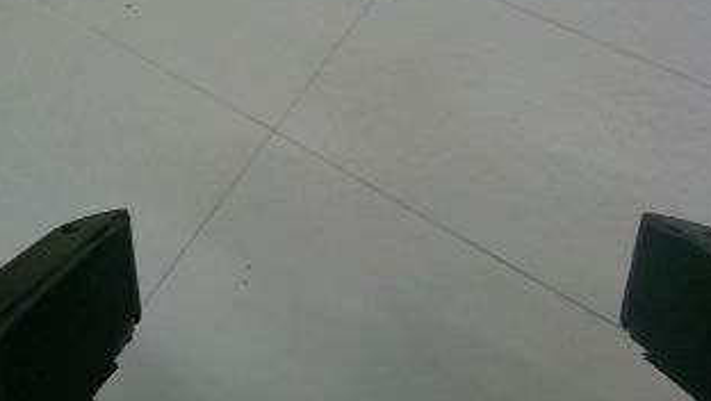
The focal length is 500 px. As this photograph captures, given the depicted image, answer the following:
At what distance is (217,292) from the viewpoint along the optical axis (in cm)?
16.7

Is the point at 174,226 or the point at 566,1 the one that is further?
the point at 566,1

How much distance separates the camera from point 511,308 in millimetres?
160

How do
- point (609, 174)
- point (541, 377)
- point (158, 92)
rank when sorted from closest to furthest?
point (541, 377) < point (609, 174) < point (158, 92)

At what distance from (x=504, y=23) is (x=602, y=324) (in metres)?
0.12

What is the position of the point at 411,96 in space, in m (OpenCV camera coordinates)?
(0.021, -0.039, 0.187)

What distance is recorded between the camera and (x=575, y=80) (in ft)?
0.61

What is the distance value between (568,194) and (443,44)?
74 mm

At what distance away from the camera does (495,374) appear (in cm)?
15.4

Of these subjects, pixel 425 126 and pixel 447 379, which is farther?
pixel 425 126

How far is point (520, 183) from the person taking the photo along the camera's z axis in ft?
0.57

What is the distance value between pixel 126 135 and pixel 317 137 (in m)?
0.08

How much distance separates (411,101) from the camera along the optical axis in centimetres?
18.7

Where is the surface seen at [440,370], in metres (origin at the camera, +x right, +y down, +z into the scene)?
(0.026, 0.053, 0.155)

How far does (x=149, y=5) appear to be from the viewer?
8.26 inches

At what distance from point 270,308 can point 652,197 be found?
13.3 centimetres

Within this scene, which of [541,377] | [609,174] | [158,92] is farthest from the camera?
[158,92]

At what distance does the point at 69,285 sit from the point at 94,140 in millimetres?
140

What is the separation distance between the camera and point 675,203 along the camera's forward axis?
0.551 feet

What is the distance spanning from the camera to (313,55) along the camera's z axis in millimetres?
196

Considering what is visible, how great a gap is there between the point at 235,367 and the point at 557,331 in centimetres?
10.2

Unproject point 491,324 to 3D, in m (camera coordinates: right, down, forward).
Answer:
(0.043, 0.039, 0.158)

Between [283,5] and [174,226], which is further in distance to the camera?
[283,5]
